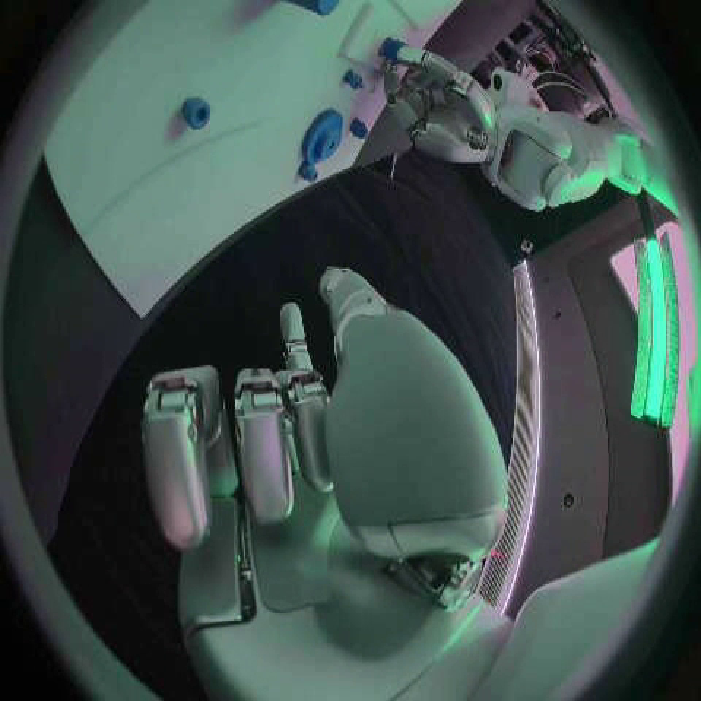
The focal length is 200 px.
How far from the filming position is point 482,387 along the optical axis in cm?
101.3

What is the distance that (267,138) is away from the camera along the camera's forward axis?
13.3 cm

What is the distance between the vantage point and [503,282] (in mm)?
1571

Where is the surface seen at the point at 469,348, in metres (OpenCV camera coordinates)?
(0.724, -0.009, 1.014)

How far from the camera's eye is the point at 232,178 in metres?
0.137

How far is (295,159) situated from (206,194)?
0.392ft

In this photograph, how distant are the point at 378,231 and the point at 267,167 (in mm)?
782

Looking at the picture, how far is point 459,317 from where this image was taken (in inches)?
40.10

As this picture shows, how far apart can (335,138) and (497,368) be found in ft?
4.868

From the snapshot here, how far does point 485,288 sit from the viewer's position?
1305 mm

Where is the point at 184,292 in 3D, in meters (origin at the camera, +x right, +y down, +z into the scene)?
(-0.179, -0.051, 0.173)

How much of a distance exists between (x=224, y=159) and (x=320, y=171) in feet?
0.616

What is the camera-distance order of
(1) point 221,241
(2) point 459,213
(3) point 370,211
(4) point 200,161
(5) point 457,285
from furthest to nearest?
(2) point 459,213, (5) point 457,285, (3) point 370,211, (1) point 221,241, (4) point 200,161

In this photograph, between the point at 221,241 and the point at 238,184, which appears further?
the point at 221,241

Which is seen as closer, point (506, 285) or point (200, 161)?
point (200, 161)

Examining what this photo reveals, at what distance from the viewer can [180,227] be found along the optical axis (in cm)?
11.9

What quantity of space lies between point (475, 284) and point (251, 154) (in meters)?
1.519

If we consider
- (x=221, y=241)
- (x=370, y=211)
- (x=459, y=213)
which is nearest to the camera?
(x=221, y=241)

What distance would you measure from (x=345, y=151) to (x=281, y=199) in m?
0.136

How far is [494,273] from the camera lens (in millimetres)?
1491

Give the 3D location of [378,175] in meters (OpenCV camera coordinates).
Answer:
(0.199, -0.825, 0.982)

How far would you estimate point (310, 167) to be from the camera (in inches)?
8.23
